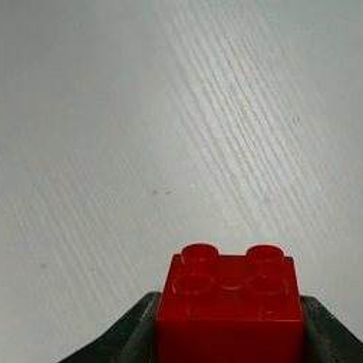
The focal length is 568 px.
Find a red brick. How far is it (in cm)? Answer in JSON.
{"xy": [230, 320], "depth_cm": 11.8}
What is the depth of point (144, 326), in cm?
11.8
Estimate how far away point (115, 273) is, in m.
0.291
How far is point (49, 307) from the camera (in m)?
0.285
